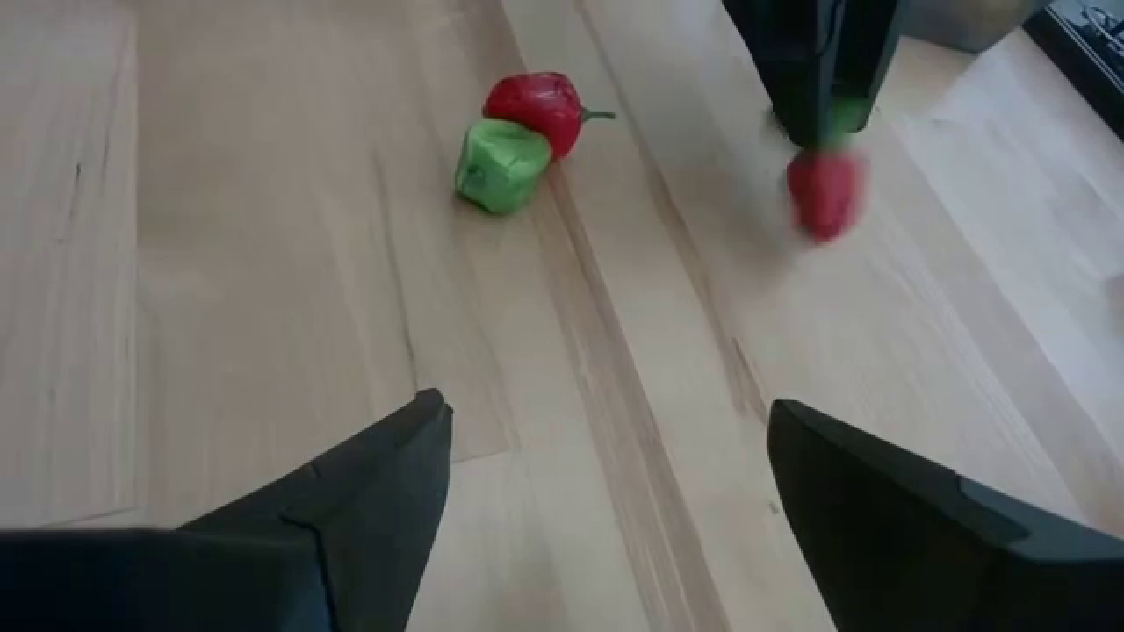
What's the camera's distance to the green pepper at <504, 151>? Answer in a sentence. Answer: The green pepper at <504, 151> appears at a camera distance of 19.0 centimeters.
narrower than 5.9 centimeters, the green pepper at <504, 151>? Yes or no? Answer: Yes
